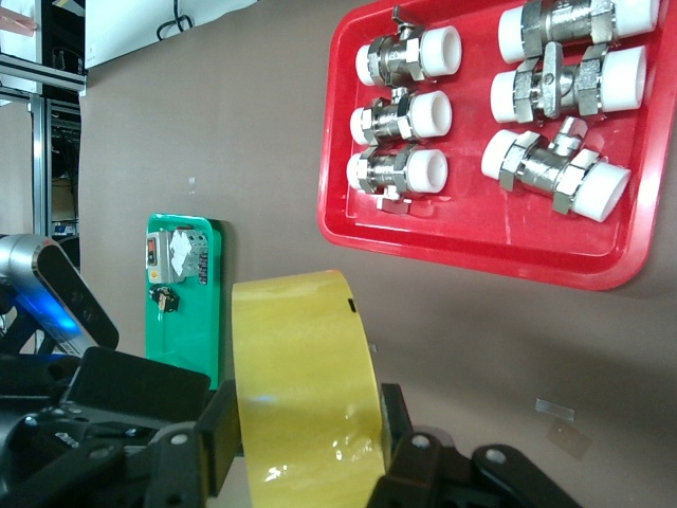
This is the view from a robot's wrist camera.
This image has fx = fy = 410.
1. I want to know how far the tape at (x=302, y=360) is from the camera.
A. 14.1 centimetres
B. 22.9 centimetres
A
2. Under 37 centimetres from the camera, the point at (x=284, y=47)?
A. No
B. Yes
A
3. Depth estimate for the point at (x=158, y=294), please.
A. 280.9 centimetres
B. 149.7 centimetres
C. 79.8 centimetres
C
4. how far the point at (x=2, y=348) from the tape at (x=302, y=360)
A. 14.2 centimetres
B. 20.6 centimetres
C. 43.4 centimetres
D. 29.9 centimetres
A
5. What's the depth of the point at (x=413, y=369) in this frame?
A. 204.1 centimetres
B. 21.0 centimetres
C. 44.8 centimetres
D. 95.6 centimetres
C
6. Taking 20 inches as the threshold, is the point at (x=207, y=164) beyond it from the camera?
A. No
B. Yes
B
